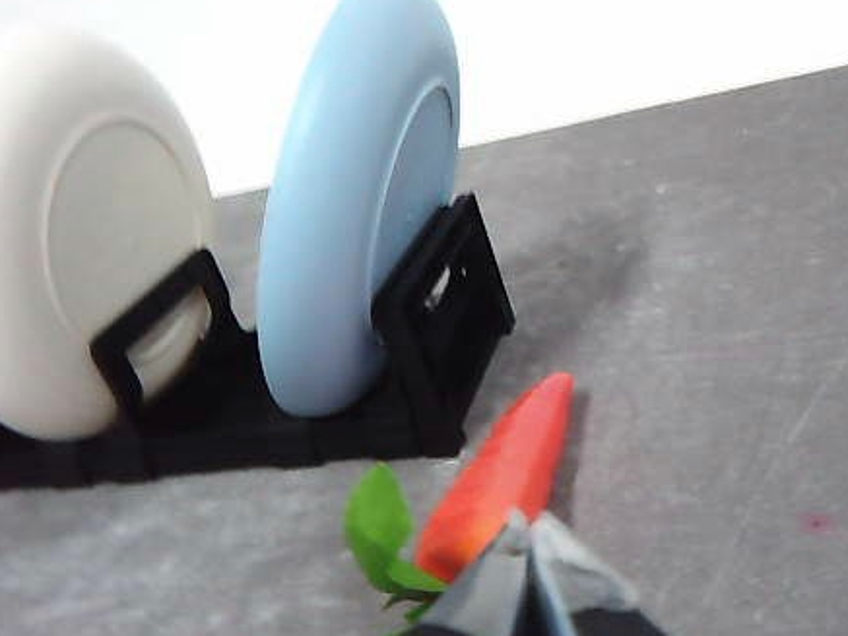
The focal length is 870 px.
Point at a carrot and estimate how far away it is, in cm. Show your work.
Pixel: (501, 470)
Endpoints: (473, 456), (545, 509)
Span in the image = √((545 − 473)² + (509 − 456)²) = 89 px
True span ≈ 3.3 cm
Depth = focal length × true span ÷ span in the image = 870 × 3.3 ÷ 89 = 32.3 cm
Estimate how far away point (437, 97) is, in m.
0.381
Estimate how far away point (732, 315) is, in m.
0.429
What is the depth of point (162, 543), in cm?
39.4
